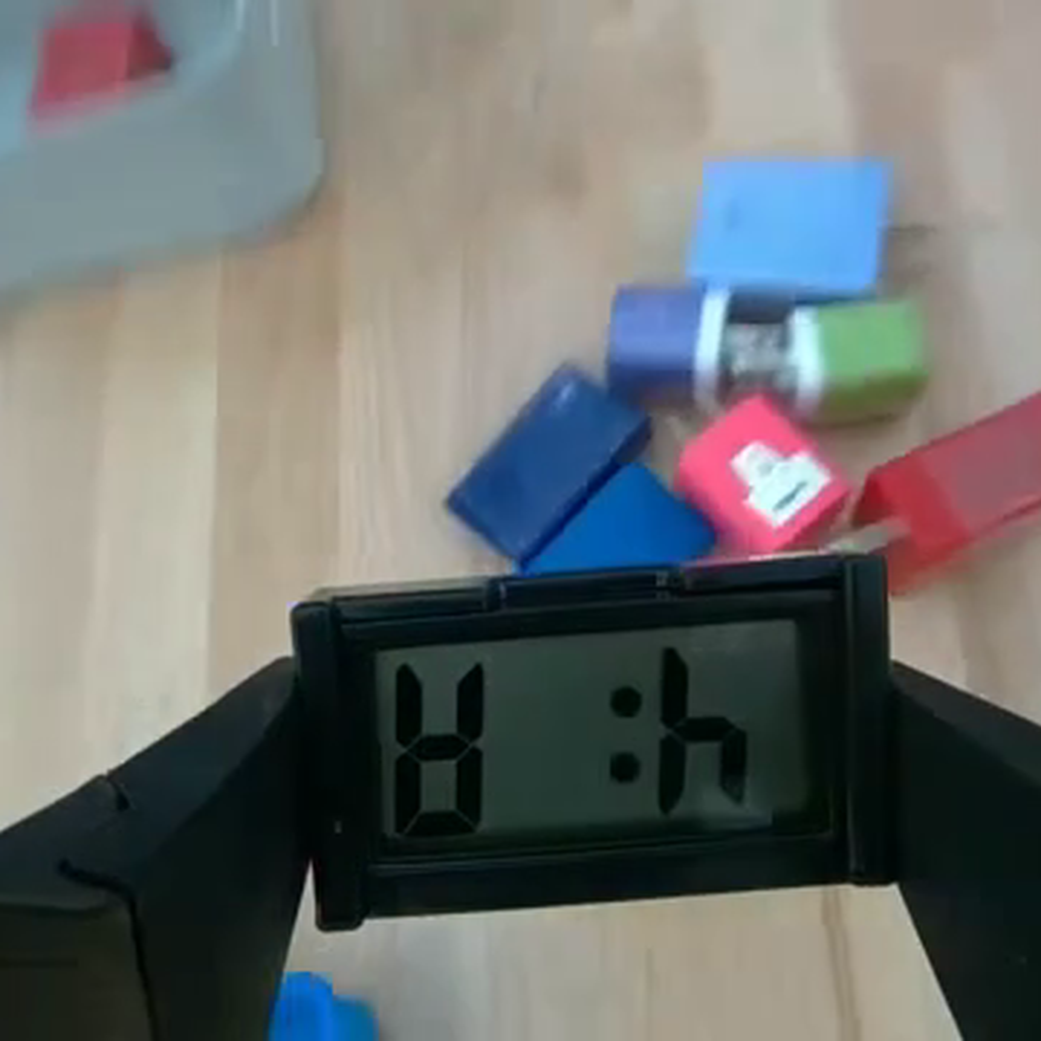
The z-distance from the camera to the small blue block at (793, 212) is 28 centimetres.
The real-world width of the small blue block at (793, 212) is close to 5 centimetres.
